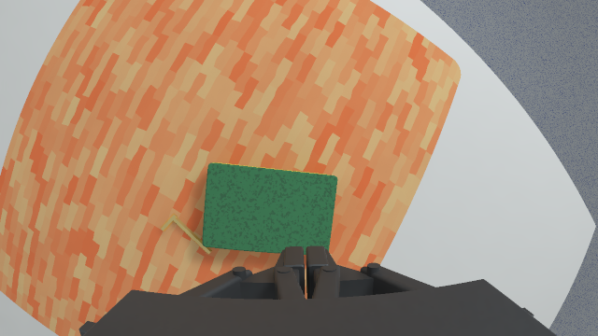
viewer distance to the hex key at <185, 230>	242 millimeters
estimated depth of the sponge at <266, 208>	233 millimeters
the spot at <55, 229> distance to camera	223 millimeters
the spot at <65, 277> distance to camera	225 millimeters
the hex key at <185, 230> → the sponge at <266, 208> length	76 millimeters
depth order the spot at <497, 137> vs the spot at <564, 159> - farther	The spot at <564, 159>
